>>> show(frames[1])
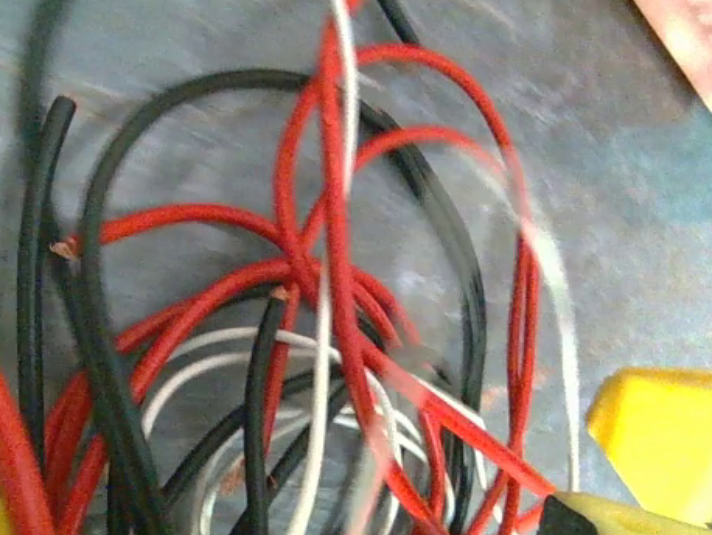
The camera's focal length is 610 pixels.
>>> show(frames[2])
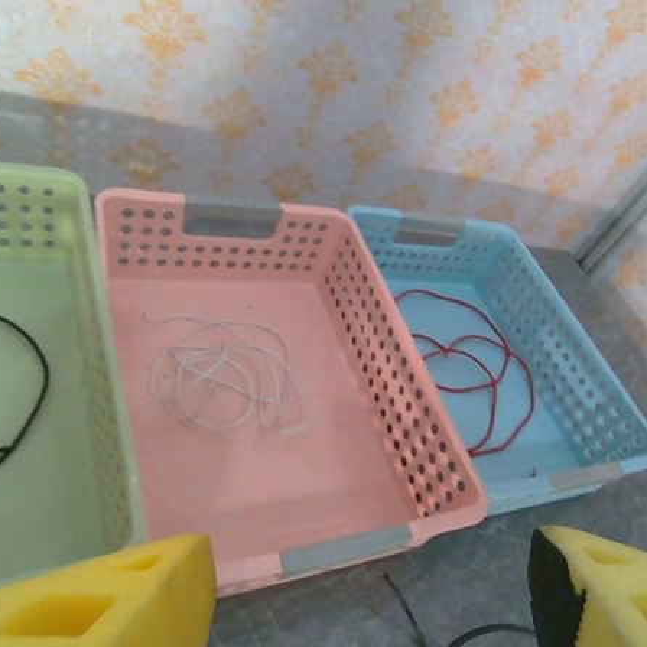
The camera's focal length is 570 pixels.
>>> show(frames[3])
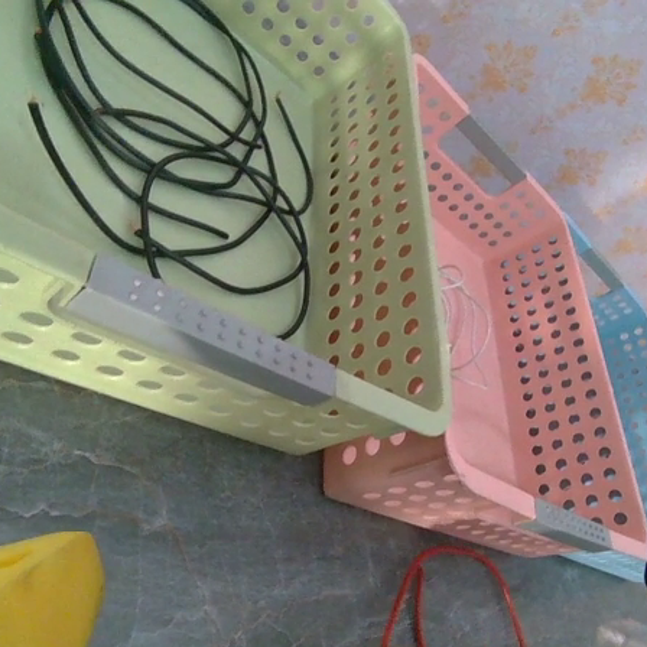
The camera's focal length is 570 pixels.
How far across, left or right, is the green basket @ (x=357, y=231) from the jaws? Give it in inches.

Left: 0.3 inches

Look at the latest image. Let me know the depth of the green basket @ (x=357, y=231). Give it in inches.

12.3 inches

